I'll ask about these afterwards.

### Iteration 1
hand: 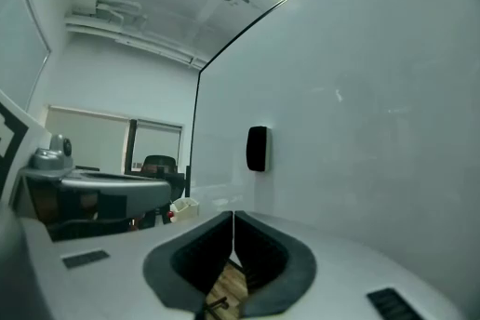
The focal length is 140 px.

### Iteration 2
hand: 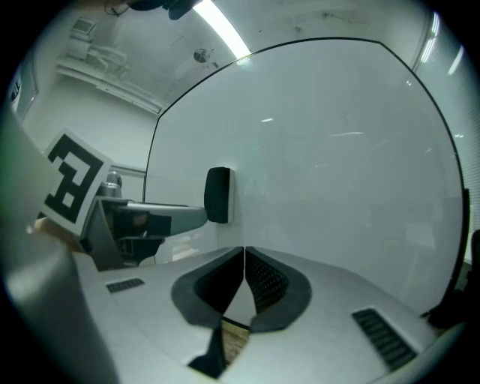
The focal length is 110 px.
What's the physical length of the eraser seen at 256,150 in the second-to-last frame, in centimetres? Somewhere around 11 cm.
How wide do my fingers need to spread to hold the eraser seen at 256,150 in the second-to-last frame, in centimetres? Maybe 7 cm.
